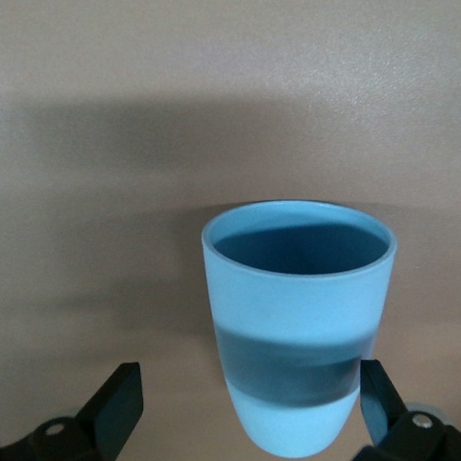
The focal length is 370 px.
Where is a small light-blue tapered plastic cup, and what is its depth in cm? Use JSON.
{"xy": [298, 322], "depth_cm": 13.3}
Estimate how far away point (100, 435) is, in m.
0.114
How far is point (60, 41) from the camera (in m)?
0.162
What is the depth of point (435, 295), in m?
0.203
